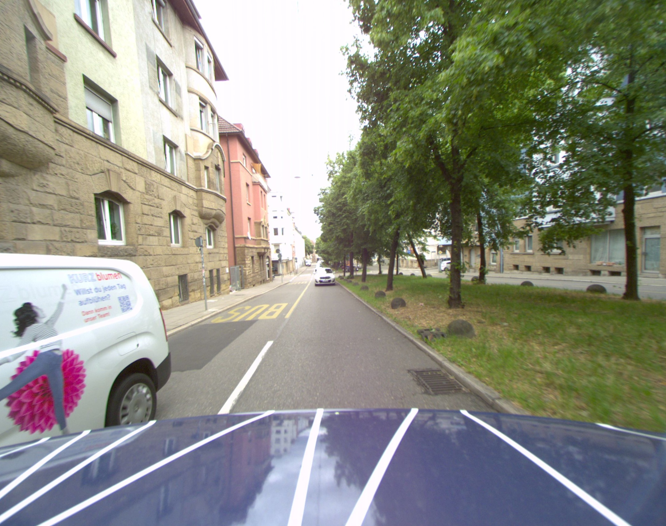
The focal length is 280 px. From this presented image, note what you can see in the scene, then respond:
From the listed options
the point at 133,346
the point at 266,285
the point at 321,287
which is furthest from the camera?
the point at 266,285

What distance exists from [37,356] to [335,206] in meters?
19.5

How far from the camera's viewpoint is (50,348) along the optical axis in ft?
6.23

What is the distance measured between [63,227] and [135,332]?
21.3 feet

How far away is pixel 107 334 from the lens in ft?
7.99

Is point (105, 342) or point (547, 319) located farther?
point (547, 319)

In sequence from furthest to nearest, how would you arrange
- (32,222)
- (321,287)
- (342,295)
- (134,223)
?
1. (321,287)
2. (342,295)
3. (134,223)
4. (32,222)

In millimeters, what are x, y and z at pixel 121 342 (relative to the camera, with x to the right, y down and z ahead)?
(-1999, 750, 2530)

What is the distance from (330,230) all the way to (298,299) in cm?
702

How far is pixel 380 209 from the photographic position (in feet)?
46.6

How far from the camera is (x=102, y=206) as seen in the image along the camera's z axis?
28.1 ft

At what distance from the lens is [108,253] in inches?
326

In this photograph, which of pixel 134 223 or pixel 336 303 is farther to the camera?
pixel 336 303

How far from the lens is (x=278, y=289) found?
80.0ft

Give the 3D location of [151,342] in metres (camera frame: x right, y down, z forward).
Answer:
(-2.01, 0.88, 2.98)

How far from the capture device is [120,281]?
9.23 ft

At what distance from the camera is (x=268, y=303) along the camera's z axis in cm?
1406

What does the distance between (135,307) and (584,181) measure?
921 centimetres

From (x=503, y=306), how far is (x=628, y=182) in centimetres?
391

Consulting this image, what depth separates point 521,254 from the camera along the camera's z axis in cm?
2644

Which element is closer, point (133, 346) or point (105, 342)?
point (105, 342)

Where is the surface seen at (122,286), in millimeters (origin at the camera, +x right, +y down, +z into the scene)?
(-2186, 244, 2793)

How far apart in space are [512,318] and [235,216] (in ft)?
73.1
